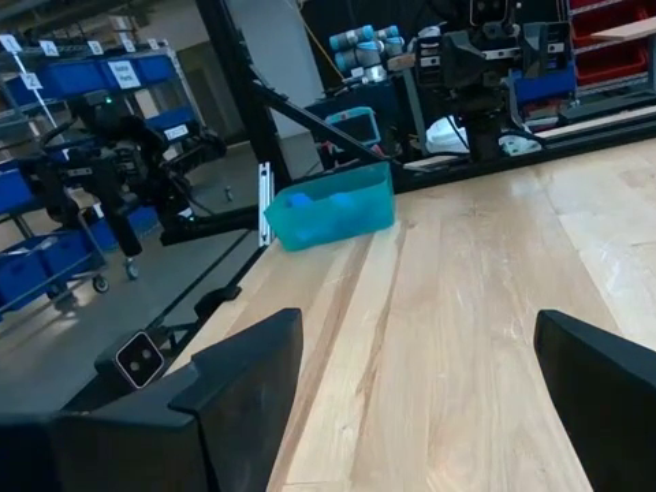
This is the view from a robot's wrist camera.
the teal plastic bin at (331,209) width - 0.2 meters
closer: the red plastic bin at (614,62) or the teal plastic bin at (331,209) - the teal plastic bin
